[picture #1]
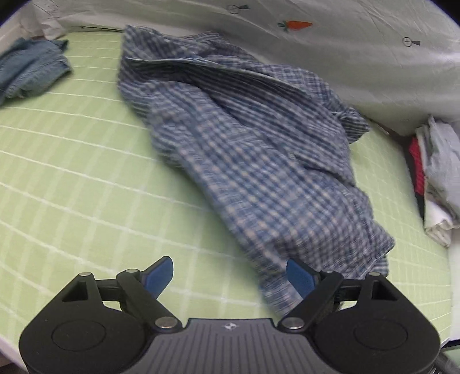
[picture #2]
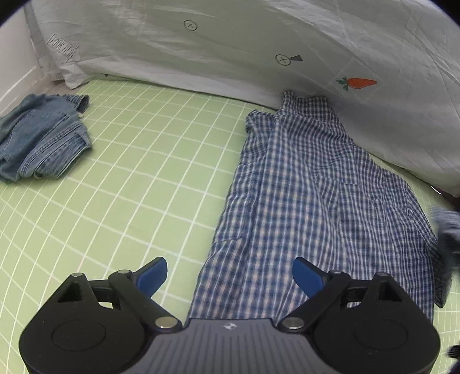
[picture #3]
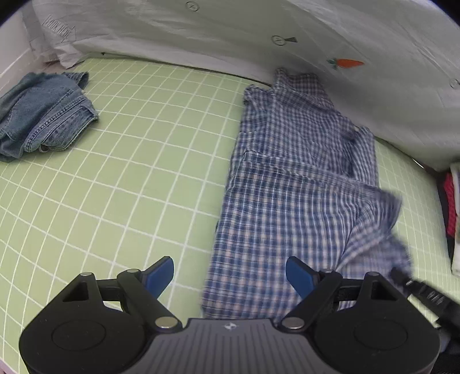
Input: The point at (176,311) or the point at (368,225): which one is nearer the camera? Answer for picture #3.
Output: The point at (176,311).
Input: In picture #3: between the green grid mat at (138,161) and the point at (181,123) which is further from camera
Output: The point at (181,123).
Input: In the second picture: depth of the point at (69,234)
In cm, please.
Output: 22.3 cm.
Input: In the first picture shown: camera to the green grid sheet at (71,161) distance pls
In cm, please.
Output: 21.4 cm.
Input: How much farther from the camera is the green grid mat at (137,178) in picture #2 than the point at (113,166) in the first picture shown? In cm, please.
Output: 5.5 cm.
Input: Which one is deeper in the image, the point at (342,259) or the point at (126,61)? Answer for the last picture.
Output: The point at (126,61).
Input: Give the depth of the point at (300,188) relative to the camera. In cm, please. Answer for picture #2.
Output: 26.6 cm.
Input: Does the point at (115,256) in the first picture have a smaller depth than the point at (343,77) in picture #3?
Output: Yes.
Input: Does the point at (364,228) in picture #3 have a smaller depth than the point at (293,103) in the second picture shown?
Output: Yes.
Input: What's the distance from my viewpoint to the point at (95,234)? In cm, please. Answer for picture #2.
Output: 23.2 cm.
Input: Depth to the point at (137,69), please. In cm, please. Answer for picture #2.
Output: 40.4 cm.
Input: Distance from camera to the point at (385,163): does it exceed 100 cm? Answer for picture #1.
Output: No.
